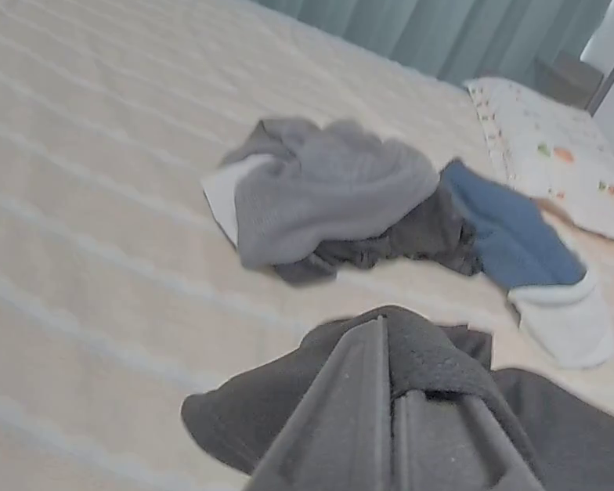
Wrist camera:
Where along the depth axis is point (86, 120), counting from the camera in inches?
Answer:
18.1
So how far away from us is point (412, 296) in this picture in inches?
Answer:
17.4
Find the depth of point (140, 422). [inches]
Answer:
10.8
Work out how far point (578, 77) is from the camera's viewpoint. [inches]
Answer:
45.4
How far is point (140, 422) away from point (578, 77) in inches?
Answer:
61.0
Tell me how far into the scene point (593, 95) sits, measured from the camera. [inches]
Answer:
42.7
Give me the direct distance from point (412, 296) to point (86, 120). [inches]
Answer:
16.9
